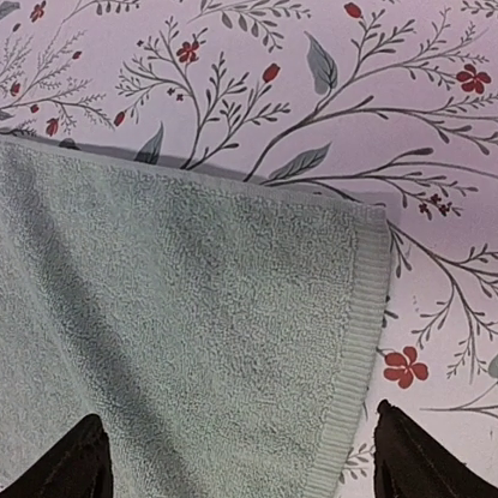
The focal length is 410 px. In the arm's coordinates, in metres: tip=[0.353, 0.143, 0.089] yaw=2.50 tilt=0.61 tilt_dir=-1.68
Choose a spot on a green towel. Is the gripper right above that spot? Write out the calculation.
Green towel: at (63, 285)
Where the gripper would land: (304, 359)
Offset right in the image ~ -0.135 m
Offset up in the image ~ 0.032 m
Image right, in the arm's axes = (cos(yaw), sin(yaw)) = (cos(2.50), sin(2.50)) = (-0.801, 0.598)
Image up, in the arm's axes = (-sin(yaw), cos(yaw)) = (-0.598, -0.801)
Move = offset right * image right + offset up * image up = -0.135 * (-0.801, 0.598) + 0.032 * (-0.598, -0.801) = (0.089, -0.106) m
Goal = tip + move = (0.353, 0.143) + (0.089, -0.106) = (0.442, 0.037) m
Distance to move = sqrt(0.089**2 + (-0.106)**2) = 0.138 m
Lined up (within 0.02 m)? 0.138 >= 0.02, so no
